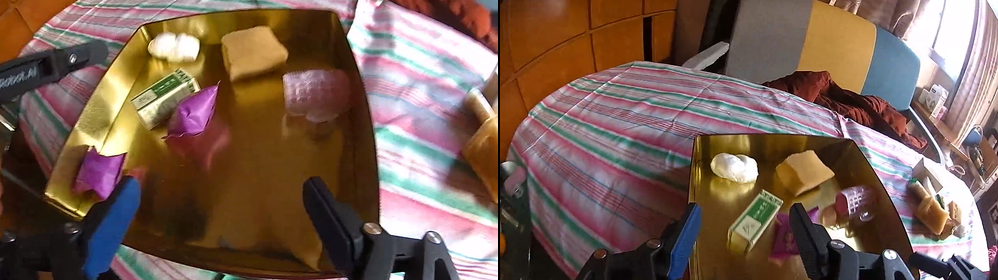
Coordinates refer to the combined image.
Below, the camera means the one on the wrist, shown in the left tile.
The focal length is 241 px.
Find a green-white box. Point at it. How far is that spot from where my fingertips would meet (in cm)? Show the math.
Where the fingertips would meet: at (222, 178), depth ≈ 12.9 cm
Green-white box: at (164, 98), depth ≈ 24.5 cm
Ahead = object depth − fingertip depth = 24.5 − 12.9 = 11.6 cm
Right of the fingertips ≈ -6.0 cm
Down from the fingertips ≈ -5.1 cm
Straight-line distance = √(ahead² + right² + down²) = √(11.6² + (-6.0)² + (-5.1)²) = 14.0 cm
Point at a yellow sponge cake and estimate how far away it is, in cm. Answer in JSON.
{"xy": [253, 53], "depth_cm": 25.7}
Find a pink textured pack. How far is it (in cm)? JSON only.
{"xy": [315, 87], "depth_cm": 20.9}
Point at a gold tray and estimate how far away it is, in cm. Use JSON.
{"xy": [261, 170], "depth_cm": 20.8}
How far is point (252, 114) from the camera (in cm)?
24.8
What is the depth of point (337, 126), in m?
0.21
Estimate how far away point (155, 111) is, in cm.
24.8
